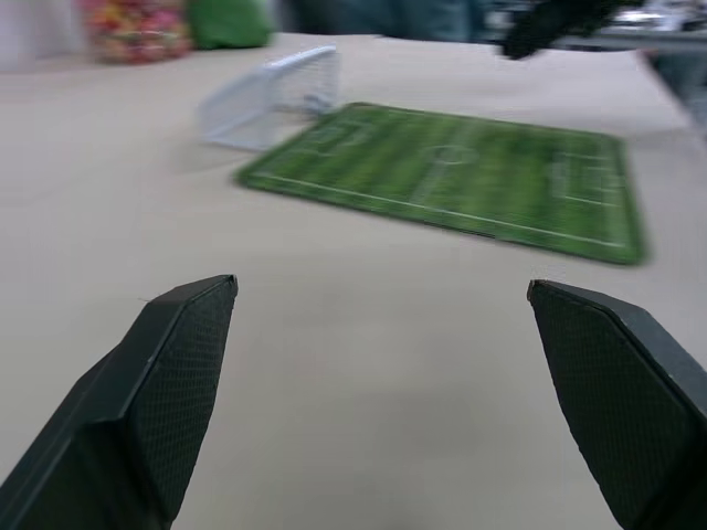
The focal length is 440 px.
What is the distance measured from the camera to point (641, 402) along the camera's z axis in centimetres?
6.4

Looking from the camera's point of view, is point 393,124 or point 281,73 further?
point 393,124

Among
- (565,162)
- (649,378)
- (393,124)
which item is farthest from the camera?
(393,124)

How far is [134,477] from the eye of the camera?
60 millimetres

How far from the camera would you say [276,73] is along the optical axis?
0.284 metres

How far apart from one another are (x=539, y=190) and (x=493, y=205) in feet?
0.122

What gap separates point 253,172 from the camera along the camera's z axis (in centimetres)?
27.5

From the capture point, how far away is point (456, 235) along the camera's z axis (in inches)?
8.46

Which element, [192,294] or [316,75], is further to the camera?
[316,75]

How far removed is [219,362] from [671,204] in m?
0.262

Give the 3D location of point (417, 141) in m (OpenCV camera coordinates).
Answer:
(0.047, -0.091, 0.319)

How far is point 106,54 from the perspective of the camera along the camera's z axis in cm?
59.3

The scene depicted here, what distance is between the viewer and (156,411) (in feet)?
0.204

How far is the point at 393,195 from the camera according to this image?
247 mm

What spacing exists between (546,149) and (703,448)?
11.32 inches

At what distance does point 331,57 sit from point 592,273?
0.892 feet

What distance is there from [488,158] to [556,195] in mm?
60

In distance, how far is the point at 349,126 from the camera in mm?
348

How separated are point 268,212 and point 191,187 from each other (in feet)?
0.202

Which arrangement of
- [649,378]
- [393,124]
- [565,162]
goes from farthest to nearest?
[393,124], [565,162], [649,378]

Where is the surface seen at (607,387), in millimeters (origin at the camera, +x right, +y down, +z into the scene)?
(42, 20, 72)

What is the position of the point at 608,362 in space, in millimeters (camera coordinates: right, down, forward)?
(42, 16, 72)

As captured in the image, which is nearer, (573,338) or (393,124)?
(573,338)
